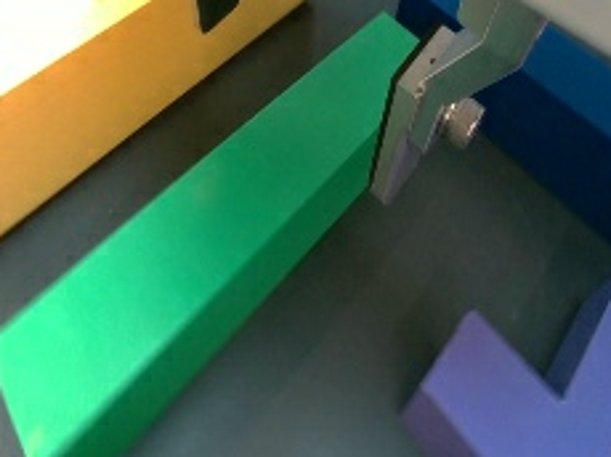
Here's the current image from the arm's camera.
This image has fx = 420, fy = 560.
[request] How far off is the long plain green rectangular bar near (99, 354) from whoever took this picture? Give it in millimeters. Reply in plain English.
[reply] The long plain green rectangular bar near (99, 354) has a depth from the camera of 126 mm.
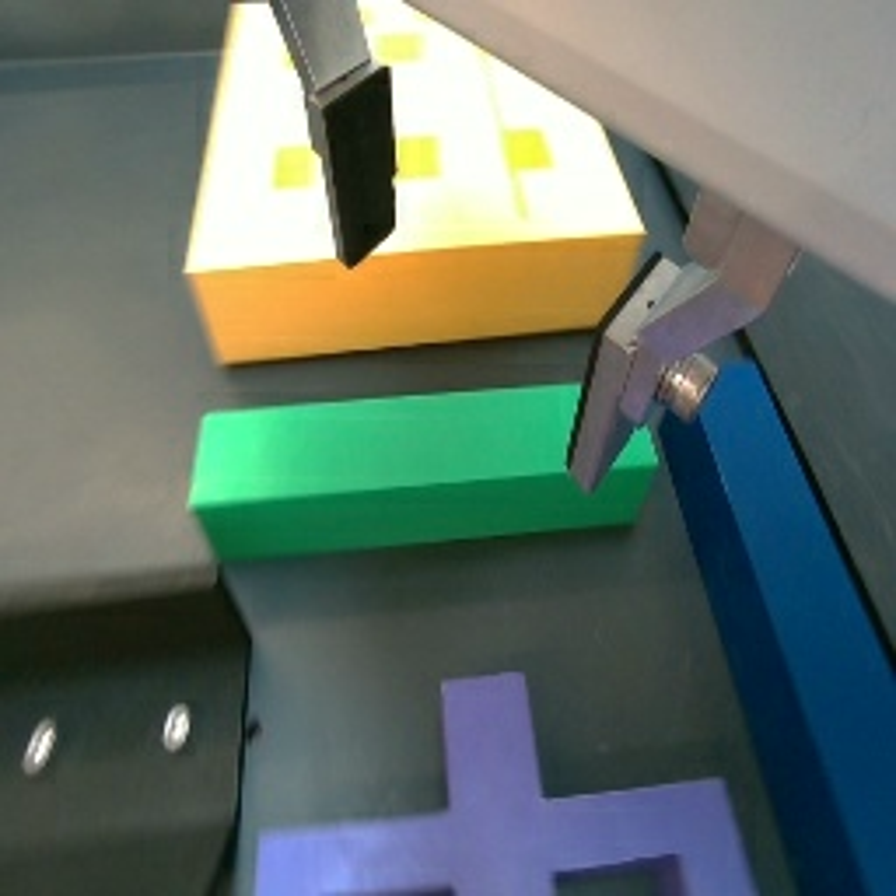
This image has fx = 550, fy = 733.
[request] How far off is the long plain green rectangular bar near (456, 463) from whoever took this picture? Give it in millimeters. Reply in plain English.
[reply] The long plain green rectangular bar near (456, 463) has a depth from the camera of 234 mm.
